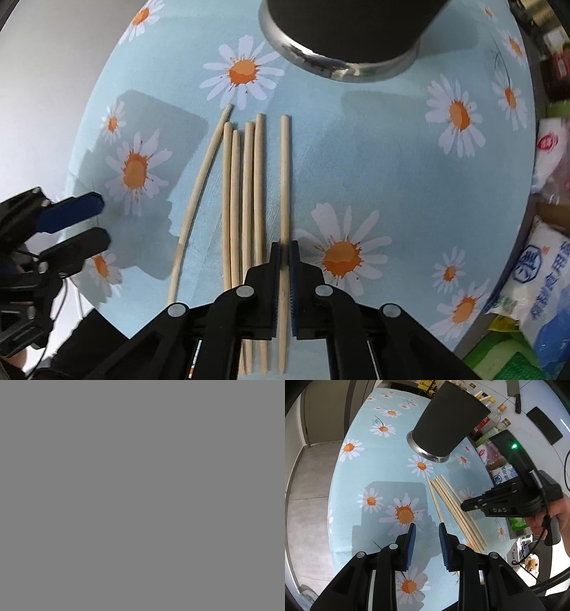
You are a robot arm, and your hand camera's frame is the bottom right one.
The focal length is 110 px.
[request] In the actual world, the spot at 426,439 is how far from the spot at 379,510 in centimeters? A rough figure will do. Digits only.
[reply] 16
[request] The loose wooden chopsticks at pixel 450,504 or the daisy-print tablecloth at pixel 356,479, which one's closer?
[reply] daisy-print tablecloth
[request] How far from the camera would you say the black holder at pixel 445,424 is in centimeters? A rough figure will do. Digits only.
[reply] 16
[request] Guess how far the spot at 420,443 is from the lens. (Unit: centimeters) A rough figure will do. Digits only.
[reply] 21
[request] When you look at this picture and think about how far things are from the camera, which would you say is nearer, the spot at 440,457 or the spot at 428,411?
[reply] spot at 428,411
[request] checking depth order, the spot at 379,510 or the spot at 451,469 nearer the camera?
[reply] spot at 379,510
